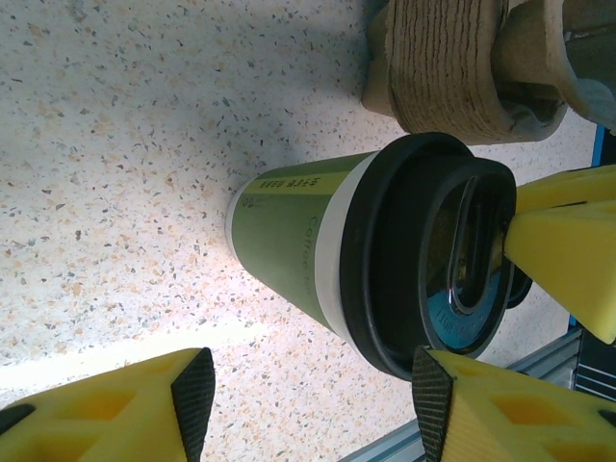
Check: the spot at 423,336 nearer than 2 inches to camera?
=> No
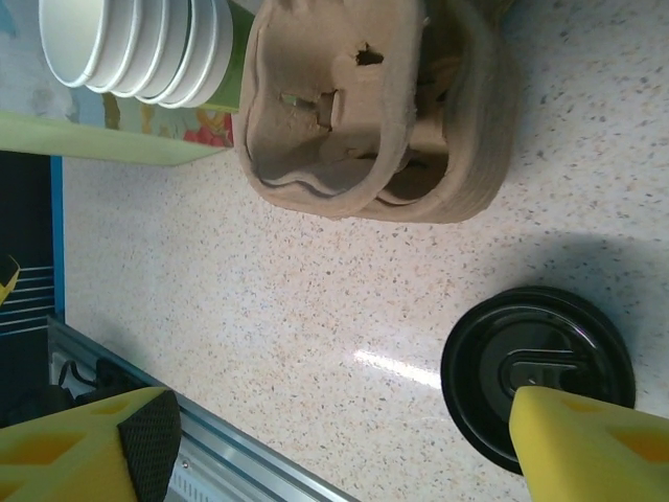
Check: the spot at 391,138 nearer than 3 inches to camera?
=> No
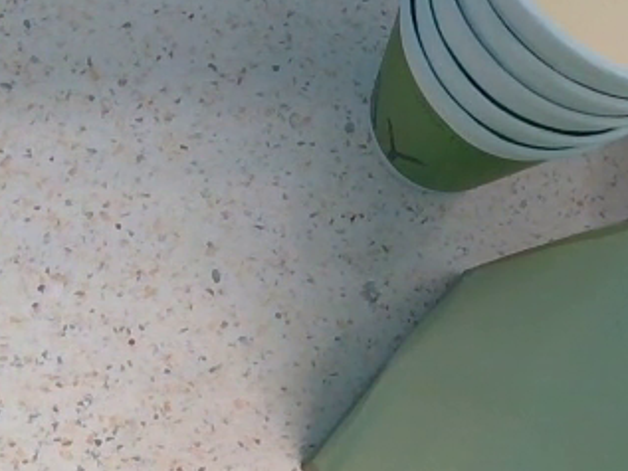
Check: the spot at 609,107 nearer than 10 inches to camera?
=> Yes
